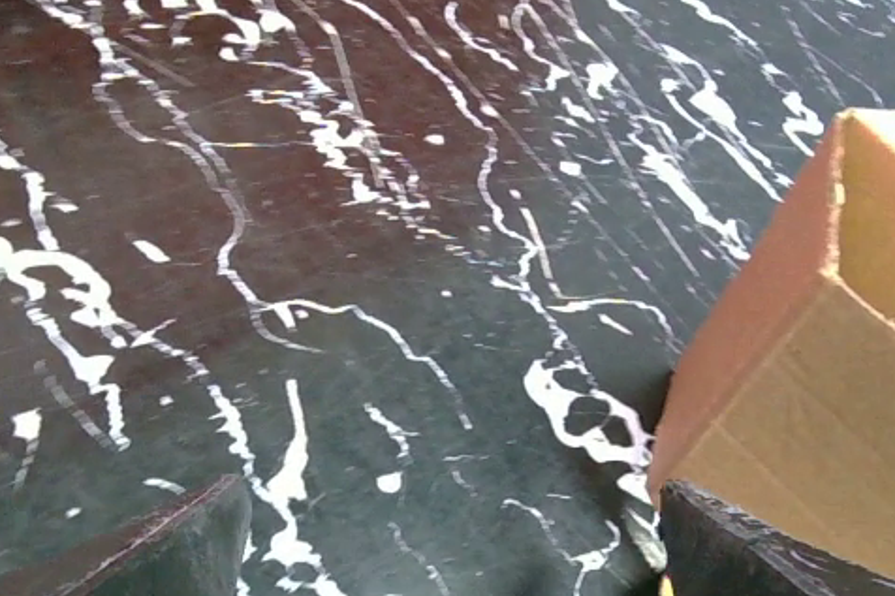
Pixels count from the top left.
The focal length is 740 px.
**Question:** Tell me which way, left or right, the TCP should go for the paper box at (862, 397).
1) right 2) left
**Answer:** 1

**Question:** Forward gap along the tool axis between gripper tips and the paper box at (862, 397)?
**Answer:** 8 mm

